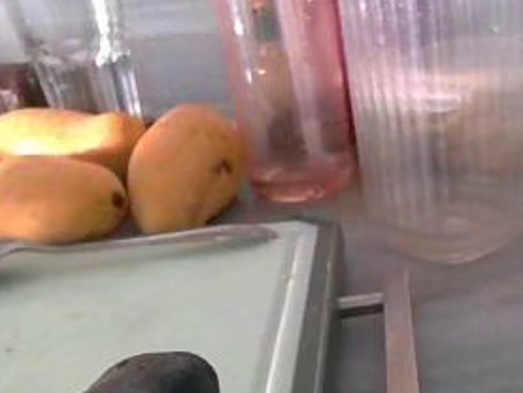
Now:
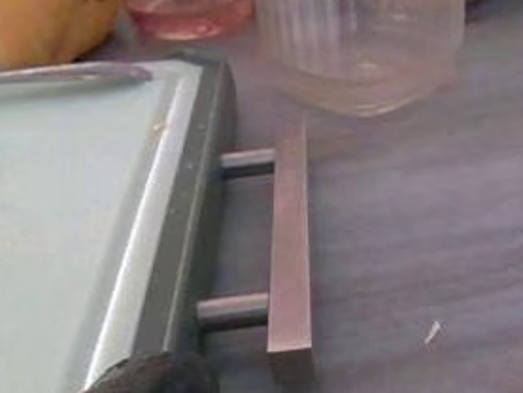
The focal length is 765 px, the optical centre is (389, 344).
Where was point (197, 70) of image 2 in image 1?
[314, 229]
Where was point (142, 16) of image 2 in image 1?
[261, 183]
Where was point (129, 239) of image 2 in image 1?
[270, 367]
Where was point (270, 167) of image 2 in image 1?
[380, 307]
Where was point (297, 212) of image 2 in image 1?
[405, 345]
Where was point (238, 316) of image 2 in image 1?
out of view
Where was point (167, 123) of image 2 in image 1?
[292, 273]
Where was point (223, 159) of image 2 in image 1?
[340, 302]
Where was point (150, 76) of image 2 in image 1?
[275, 235]
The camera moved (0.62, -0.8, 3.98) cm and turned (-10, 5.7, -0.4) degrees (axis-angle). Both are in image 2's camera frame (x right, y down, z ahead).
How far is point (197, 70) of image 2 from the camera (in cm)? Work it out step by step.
In image 1: (314, 229)
Lens distortion: small
Without the rotation = (314, 229) rotated by (10, -5.7, 0.4) degrees = (232, 83)
Shift in x = 232 - 197 = 35 px
Pixels from centre = 232 - 389 = -157 px
Depth = (focal length × move right - pixels from centre × move ahead) / shift = (765 × 0.62 - (-157) × 3.98) / 35 = (474.3 - (-624.86)) / 35 = 1099.16 / 35 = 31.4 cm
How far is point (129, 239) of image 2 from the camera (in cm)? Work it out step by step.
In image 1: (270, 367)
Lens distortion: small
Without the rotation = (270, 367) rotated by (10, -5.7, 0.4) degrees = (189, 231)
Shift in x = 189 - 129 = 60 px
Pixels from centre = 189 - 389 = -200 px
Depth = (focal length × move right - pixels from centre × move ahead) / shift = (765 × 0.62 - (-200) × 3.98) / 60 = (474.3 - (-796)) / 60 = 1270.3 / 60 = 21.2 cm
